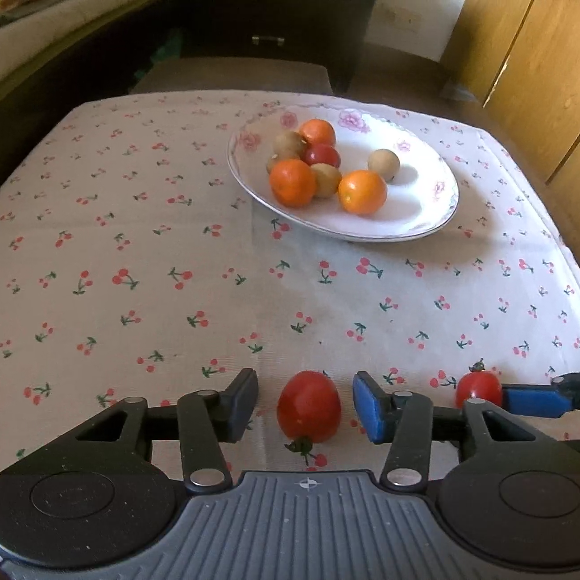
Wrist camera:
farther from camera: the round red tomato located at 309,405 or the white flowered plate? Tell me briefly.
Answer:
The white flowered plate is more distant.
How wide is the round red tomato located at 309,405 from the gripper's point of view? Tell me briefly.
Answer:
Something like 0.029 m.
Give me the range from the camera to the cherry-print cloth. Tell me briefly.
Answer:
It's roughly 0.192 m from the lens.
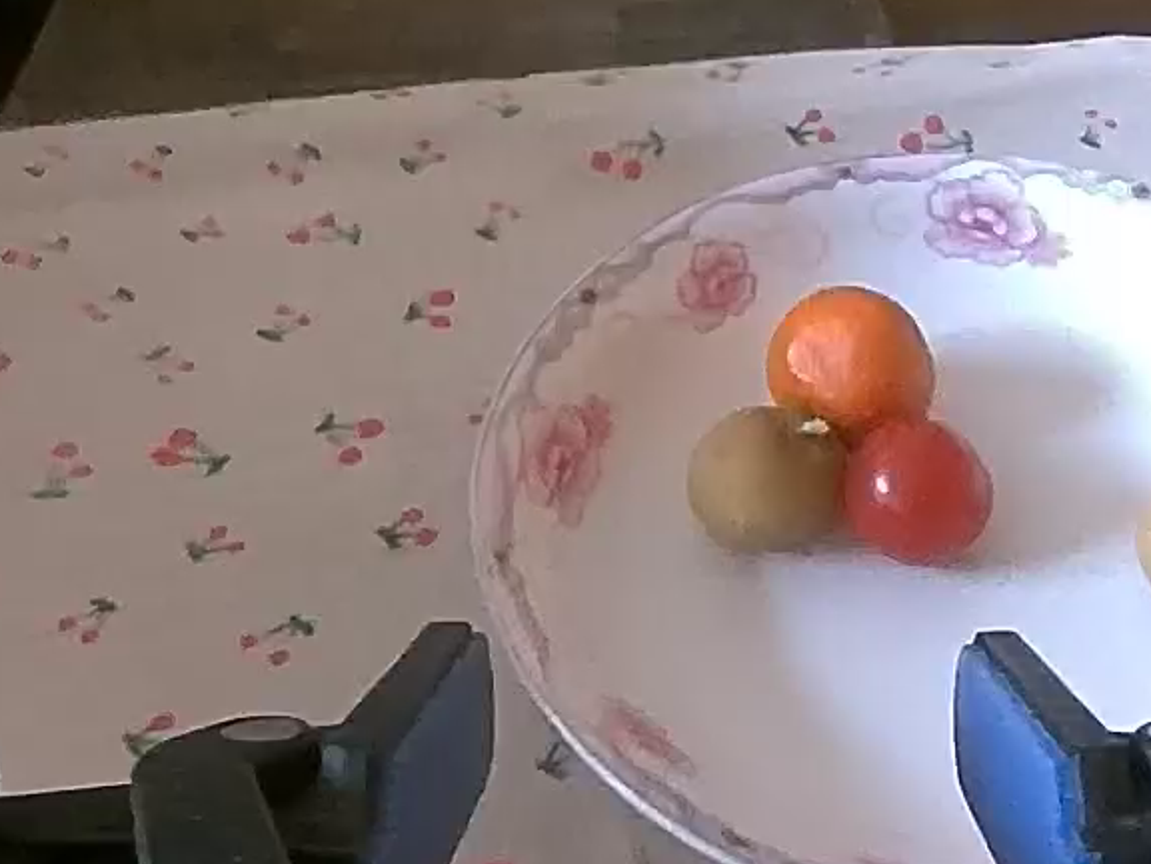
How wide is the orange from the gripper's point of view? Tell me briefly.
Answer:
Something like 0.032 m.
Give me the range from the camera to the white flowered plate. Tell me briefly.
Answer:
It's roughly 0.324 m from the lens.
